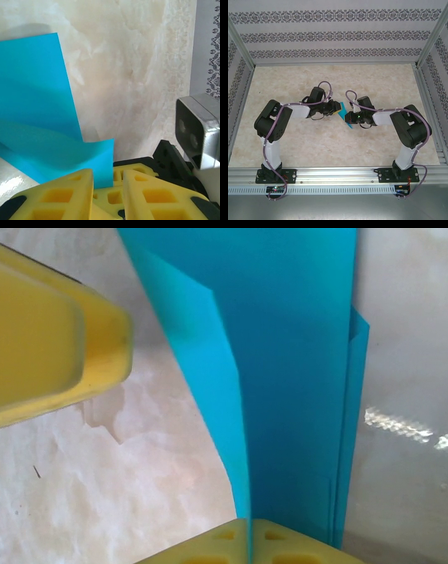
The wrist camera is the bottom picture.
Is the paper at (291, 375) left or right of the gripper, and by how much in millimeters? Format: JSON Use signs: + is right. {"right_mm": 11}
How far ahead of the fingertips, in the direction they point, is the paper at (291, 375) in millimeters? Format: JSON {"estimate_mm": 17}
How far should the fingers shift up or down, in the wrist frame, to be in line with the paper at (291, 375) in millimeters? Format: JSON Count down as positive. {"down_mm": -42}
